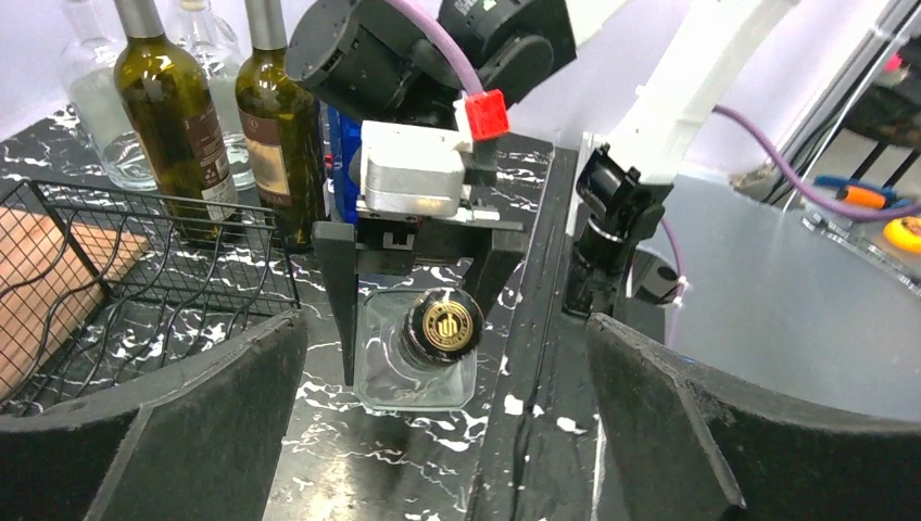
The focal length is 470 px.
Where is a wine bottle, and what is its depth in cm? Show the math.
Pixel: (279, 109)
Edges: (243, 131), (318, 114)
Apparent size = sqrt((318 - 243)**2 + (131 - 114)**2) = 77 px
True size ~ 7.0 cm
Distance = focal length * true size / apparent size = 470 * 7.0 / 77 = 42.7 cm
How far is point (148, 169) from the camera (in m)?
0.59
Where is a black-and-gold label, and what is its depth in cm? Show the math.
Pixel: (445, 320)
Edges: (445, 301), (450, 350)
Apparent size = sqrt((450 - 445)**2 + (350 - 301)**2) = 49 px
True size ~ 1.8 cm
Distance = focal length * true size / apparent size = 470 * 1.8 / 49 = 17.3 cm
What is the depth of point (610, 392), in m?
0.12
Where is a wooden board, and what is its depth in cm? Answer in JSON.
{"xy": [29, 236], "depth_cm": 49.5}
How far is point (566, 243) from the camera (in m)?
0.61
